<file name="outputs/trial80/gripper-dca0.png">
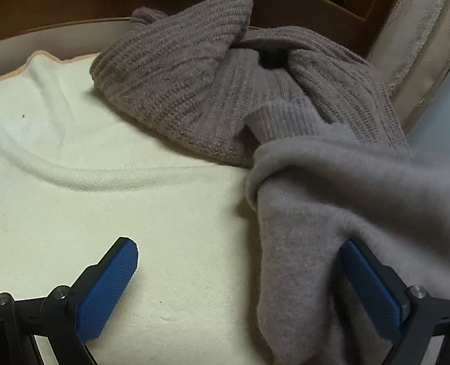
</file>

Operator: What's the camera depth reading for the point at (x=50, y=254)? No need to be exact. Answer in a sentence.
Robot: In camera coordinates, the point at (x=50, y=254) has a depth of 129 millimetres.
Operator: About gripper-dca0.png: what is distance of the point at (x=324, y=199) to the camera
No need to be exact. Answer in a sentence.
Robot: The point at (x=324, y=199) lies at roughly 120 millimetres from the camera.
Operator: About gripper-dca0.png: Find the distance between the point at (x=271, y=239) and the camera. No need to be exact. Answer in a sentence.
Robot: The range from the camera to the point at (x=271, y=239) is 120 millimetres.
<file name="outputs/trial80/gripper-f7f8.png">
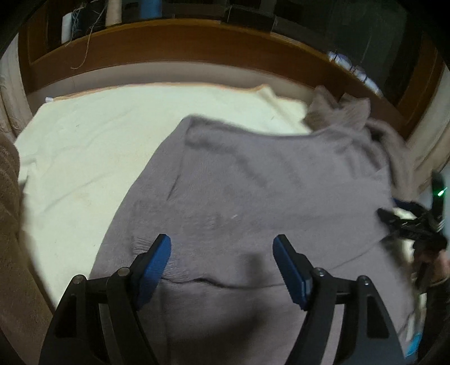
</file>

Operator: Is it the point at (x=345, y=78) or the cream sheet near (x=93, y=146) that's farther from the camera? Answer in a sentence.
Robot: Between the point at (x=345, y=78) and the cream sheet near (x=93, y=146), the more distant from the lens is the point at (x=345, y=78).
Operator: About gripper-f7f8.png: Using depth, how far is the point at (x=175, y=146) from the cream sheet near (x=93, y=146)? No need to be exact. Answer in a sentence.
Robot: The distance from the point at (x=175, y=146) to the cream sheet near (x=93, y=146) is 135 millimetres.
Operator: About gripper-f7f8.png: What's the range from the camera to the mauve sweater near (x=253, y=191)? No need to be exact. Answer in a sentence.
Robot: From where the picture was taken, the mauve sweater near (x=253, y=191) is about 183 millimetres away.
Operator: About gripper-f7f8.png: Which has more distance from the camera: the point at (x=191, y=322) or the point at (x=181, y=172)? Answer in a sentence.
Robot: Comparing the point at (x=181, y=172) with the point at (x=191, y=322), the object at greater depth is the point at (x=181, y=172).
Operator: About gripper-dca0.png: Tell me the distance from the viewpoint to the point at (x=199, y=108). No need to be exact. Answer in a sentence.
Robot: By my estimate, the point at (x=199, y=108) is 197 millimetres from the camera.
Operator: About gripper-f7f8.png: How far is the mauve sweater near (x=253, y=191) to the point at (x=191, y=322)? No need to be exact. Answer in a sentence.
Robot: distance from the mauve sweater near (x=253, y=191) to the point at (x=191, y=322) is roughly 141 millimetres
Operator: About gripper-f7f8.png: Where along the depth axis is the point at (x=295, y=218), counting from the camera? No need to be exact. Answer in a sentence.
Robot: The point at (x=295, y=218) appears at a camera distance of 173 millimetres.
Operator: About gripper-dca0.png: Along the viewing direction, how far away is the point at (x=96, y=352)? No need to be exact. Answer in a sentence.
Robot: From where the picture was taken, the point at (x=96, y=352) is about 89 millimetres away.
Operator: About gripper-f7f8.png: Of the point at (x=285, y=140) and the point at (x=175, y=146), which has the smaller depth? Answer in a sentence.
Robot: Comparing the point at (x=285, y=140) with the point at (x=175, y=146), the nearer to the camera is the point at (x=175, y=146).
